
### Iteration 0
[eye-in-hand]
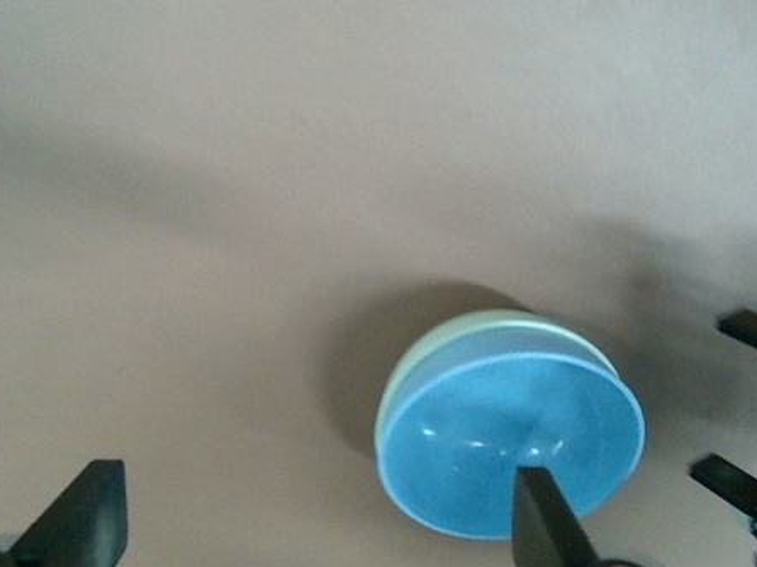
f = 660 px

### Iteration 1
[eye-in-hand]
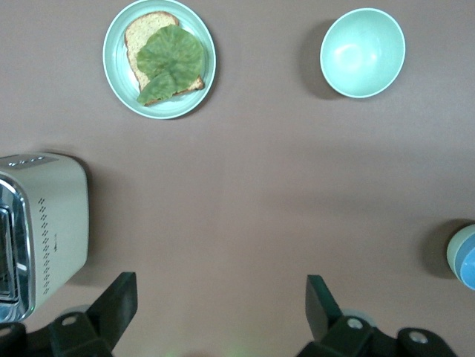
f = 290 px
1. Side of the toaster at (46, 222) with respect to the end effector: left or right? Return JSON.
{"result": "left"}
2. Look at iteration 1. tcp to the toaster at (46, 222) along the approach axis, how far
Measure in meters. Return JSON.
{"result_m": 0.284}
